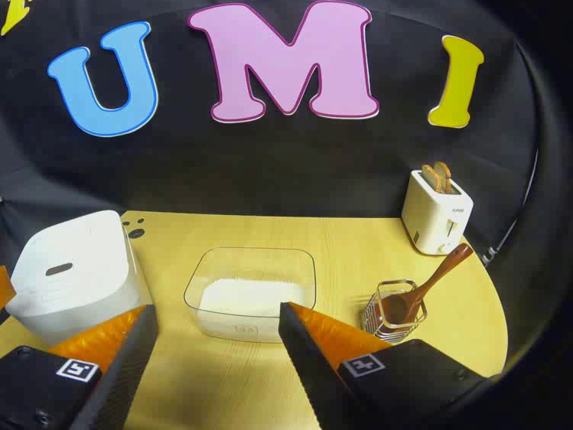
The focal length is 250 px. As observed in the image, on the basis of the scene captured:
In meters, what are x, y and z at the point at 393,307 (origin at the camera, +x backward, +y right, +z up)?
(-0.344, 0.183, -0.162)

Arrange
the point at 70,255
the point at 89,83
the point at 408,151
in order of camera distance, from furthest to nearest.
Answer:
the point at 408,151 → the point at 89,83 → the point at 70,255

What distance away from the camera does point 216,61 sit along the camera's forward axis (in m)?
0.377

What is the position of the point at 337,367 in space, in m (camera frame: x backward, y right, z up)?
(-0.082, 0.027, -0.069)

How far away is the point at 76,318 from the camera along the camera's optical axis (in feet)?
0.633

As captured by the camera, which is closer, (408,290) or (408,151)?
(408,290)

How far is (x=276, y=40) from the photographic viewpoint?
1.175 ft

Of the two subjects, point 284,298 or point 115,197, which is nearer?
point 284,298

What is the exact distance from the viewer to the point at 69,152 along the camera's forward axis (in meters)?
0.464

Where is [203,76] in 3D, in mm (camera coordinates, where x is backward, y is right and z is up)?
(-401, -143, 314)

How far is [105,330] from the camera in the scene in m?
0.087

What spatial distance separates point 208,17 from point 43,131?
557 mm

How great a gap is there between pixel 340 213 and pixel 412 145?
0.303m

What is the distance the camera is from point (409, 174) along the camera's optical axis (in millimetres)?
630

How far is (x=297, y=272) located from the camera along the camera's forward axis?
0.466 metres

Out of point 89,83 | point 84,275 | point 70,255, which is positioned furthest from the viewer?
point 89,83

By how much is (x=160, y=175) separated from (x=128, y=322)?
0.588 metres

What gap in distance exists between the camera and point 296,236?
2.164ft

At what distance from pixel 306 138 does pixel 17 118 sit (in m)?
0.811

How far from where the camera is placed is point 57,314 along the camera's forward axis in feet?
0.572

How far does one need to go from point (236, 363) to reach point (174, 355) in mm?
109

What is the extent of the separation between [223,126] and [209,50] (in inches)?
7.74
